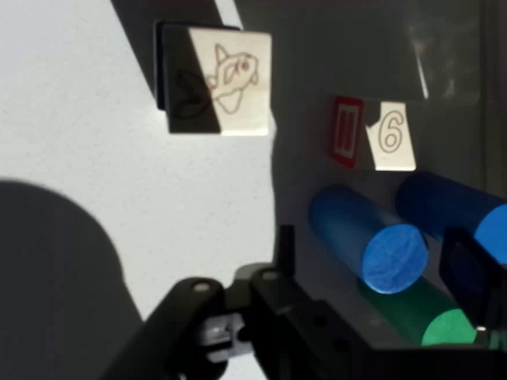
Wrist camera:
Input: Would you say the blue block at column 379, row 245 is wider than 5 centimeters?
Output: no
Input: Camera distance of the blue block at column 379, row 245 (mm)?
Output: 159 millimeters
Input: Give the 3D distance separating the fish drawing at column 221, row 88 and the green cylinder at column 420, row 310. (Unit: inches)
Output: 5.0 inches
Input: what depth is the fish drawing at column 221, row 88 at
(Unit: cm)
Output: 12.4 centimeters
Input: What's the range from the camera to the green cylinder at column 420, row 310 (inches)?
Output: 7.4 inches
